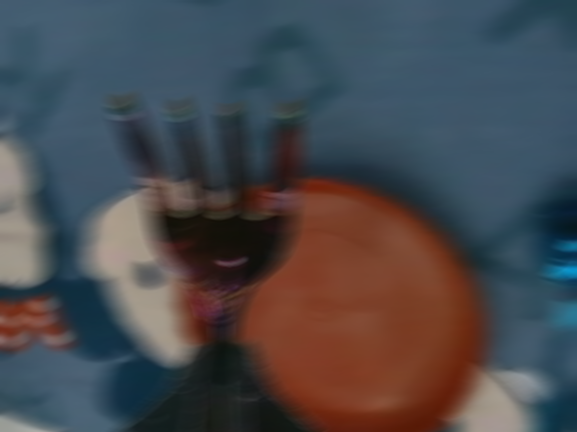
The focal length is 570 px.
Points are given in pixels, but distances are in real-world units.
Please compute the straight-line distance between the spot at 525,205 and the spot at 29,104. About 29.4 centimeters apart.
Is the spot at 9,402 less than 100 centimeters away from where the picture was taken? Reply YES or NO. YES
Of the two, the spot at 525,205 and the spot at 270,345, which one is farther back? The spot at 270,345 is the farther one.
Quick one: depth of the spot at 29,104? 35.9 centimeters from the camera.
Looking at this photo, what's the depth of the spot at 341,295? Its depth is about 32.6 centimeters.
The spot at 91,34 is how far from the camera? 32.9 centimeters from the camera.
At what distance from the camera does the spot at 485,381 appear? 31.4 centimeters from the camera.
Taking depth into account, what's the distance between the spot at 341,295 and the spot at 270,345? Looks like 6.1 centimeters.
